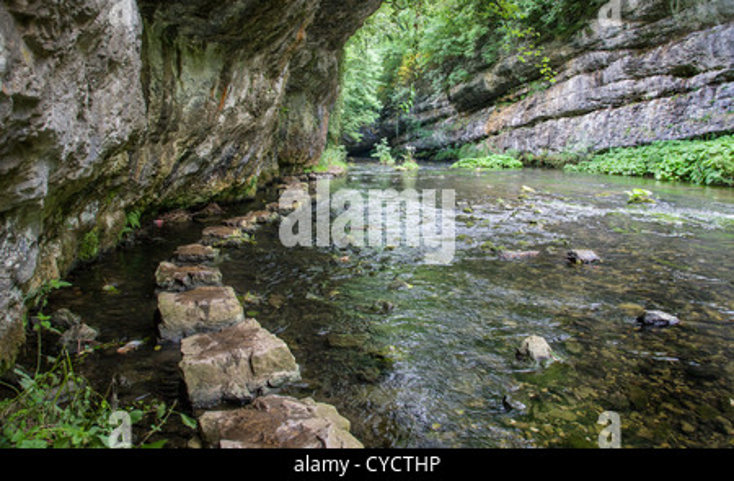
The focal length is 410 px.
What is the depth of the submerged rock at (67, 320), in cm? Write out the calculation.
Edge pixels: (51, 315), (80, 323)
Real size ≈ 24.2 cm
Size in pixels = √((80 - 51)² + (323 - 315)²) = 30 px
Depth = focal length · real size / size in pixels = 410 · 24.2 / 30 = 330.7 cm
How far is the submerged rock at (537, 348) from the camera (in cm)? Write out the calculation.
Edge pixels: (516, 352), (552, 352)
Real size ≈ 25.3 cm
Size in pixels = 552 - 516 = 36 px
Depth = focal length · real size / size in pixels = 410 · 25.3 / 36 = 288.1 cm
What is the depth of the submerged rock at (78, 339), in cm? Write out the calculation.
Edge pixels: (60, 336), (98, 336)
Real size ≈ 27.6 cm
Size in pixels = 98 - 60 = 38 px
Depth = focal length · real size / size in pixels = 410 · 27.6 / 38 = 297.8 cm
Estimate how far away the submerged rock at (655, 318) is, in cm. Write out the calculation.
Edge pixels: (636, 318), (679, 318)
Real size ≈ 34.4 cm
Size in pixels = 679 - 636 = 43 px
Depth = focal length · real size / size in pixels = 410 · 34.4 / 43 = 328.0 cm
